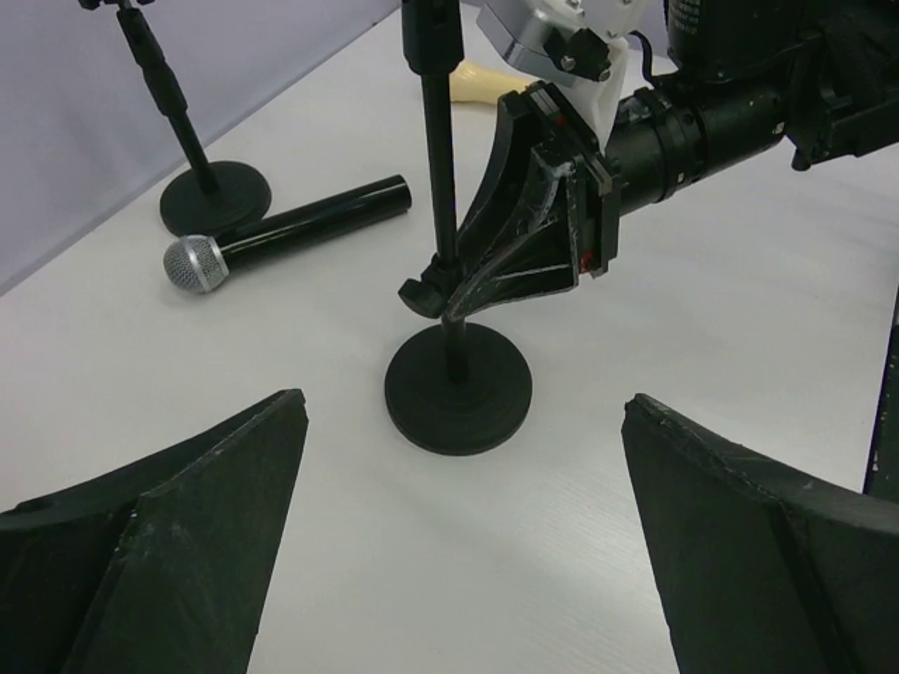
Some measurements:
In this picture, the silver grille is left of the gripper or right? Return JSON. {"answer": "left"}
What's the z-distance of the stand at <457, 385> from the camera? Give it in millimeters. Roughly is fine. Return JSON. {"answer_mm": 422}
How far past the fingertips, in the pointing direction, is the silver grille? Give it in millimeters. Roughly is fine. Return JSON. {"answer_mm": 259}
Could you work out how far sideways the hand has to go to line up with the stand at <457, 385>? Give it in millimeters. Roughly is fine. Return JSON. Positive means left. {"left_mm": 2}
